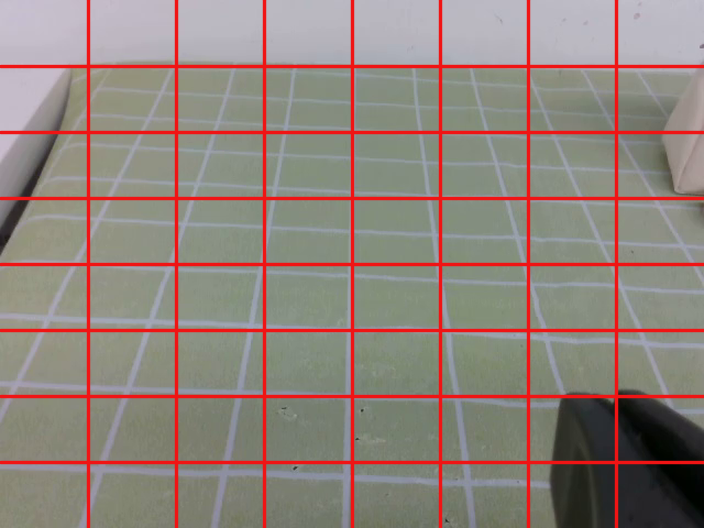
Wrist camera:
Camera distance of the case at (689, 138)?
About 424 millimetres

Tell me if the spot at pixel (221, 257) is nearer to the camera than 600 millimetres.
Yes

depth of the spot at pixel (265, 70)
About 551 millimetres

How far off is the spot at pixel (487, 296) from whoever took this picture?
About 355 millimetres

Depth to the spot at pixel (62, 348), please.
About 317 millimetres

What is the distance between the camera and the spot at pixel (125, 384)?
About 302 millimetres

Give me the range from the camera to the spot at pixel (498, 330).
About 336 millimetres

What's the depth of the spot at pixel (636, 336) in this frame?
About 337 millimetres

